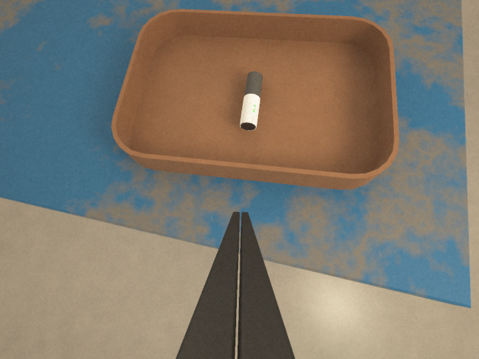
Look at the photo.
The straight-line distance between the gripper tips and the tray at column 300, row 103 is 230 mm.
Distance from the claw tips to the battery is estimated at 204 mm.
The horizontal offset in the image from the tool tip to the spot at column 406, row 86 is 185 mm to the right.
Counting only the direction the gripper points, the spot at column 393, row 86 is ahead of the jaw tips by 192 mm.
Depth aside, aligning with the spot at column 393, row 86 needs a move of 148 mm to the right and 29 mm up.
